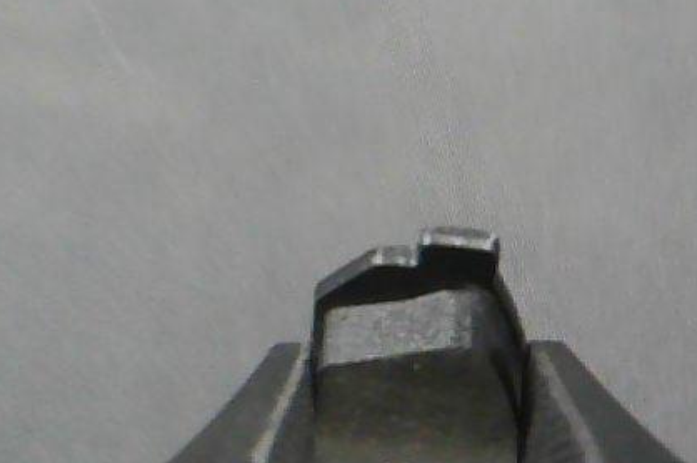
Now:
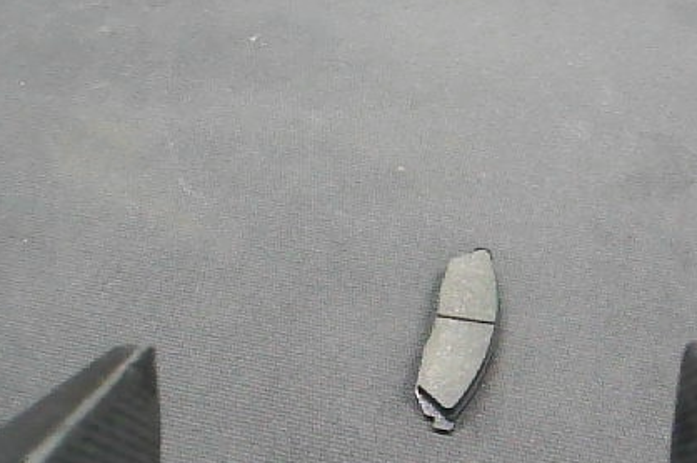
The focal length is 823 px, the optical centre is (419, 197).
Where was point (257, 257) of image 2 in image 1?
[223, 123]
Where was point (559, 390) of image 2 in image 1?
[604, 203]
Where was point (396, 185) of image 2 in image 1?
[367, 5]
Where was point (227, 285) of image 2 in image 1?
[196, 163]
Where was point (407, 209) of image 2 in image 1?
[386, 29]
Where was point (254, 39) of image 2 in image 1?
out of view
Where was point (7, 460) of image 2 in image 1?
on the gripper
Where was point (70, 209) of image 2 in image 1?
[1, 113]
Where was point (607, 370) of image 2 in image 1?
[658, 167]
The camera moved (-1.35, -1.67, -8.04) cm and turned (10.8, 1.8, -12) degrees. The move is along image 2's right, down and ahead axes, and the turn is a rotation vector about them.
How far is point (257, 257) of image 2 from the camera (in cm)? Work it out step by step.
Same point in image 1: (223, 123)
Lens distortion: small
Without the rotation = (223, 123) rotated by (-10.8, -1.8, 12) degrees = (200, 235)
Disparity in x = 200 - 257 = -57 px
Pixels from centre = 200 - 419 = -219 px
Depth = (focal length * move right - pixels from centre * move ahead) / disparity = (823 * (-1.35) - (-219) * (-8.04)) / (-57) = (-1111.05 - 1760.76) / (-57) = -2871.81 / (-57) = 50.4 cm
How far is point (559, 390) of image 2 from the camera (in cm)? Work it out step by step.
Same point in image 1: (604, 203)
Lens distortion: small
Without the rotation = (604, 203) rotated by (-10.8, -1.8, 12) degrees = (559, 395)
Disparity in y = 395 - 390 = 5 px, too small to triangulate
Depth by eye ~ 43.9 cm
